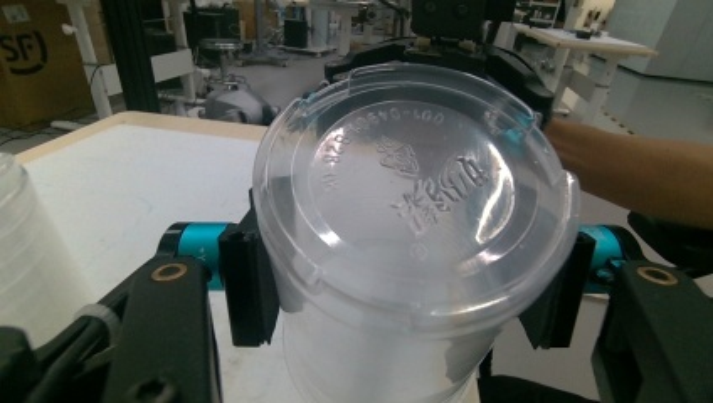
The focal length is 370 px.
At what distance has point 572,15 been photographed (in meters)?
2.998

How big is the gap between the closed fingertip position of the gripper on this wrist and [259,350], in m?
0.180

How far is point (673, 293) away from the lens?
62 mm

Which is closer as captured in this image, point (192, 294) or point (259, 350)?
point (192, 294)

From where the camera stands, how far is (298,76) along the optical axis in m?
3.466

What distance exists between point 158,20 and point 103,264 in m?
2.785

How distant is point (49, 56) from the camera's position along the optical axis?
2002 millimetres

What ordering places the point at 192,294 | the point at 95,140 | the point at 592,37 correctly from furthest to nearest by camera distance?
the point at 592,37, the point at 95,140, the point at 192,294

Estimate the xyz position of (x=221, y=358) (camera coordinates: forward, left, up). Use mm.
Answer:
(239, 89, -103)

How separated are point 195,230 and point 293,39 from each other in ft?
15.716

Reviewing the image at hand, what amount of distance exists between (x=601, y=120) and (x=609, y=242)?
132.16 inches

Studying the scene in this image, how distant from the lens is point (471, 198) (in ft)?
0.232

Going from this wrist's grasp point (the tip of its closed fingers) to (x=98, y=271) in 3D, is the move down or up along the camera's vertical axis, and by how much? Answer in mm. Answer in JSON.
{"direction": "down", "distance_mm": 50}

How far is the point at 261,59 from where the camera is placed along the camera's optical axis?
372.3cm

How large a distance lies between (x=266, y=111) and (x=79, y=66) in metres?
1.206

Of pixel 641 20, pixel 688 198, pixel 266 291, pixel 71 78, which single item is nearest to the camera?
pixel 266 291

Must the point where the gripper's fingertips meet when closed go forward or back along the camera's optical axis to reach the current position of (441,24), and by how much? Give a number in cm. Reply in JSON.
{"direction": "forward", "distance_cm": 10.6}

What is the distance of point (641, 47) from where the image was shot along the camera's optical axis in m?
2.232

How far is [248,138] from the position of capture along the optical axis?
58.2 cm

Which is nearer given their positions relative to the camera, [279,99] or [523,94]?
[523,94]

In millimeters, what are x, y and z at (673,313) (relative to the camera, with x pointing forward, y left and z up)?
(58, -51, -18)

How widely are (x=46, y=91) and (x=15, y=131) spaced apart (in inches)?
10.63

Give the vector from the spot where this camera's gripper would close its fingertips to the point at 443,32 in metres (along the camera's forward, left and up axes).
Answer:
(0.109, -0.043, 0.111)

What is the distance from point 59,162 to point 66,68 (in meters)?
2.225

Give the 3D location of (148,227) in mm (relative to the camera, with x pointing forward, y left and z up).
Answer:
(353, 202, -25)

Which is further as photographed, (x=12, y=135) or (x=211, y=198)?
(x=12, y=135)

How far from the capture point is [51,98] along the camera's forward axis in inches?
80.93
